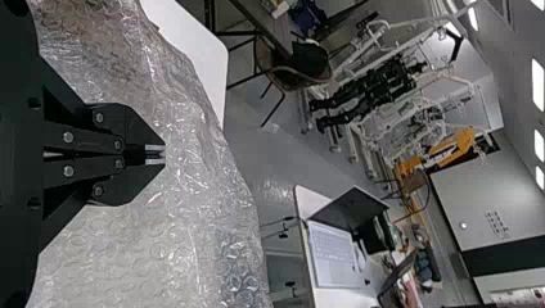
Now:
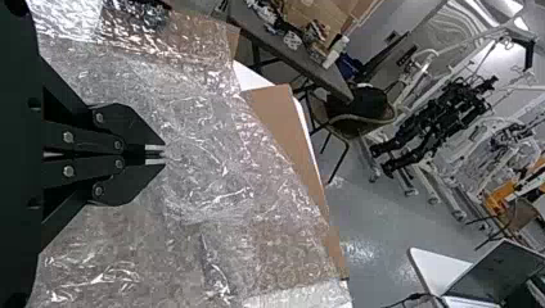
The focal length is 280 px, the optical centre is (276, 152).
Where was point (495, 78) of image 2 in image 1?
[425, 63]
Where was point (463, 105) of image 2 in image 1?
[394, 81]
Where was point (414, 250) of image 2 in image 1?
[297, 187]
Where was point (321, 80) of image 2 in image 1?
[266, 29]
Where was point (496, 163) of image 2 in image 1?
[413, 137]
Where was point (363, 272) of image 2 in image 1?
[272, 205]
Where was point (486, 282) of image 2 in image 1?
[341, 215]
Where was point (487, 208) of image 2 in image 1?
[396, 173]
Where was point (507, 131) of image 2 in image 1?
[425, 111]
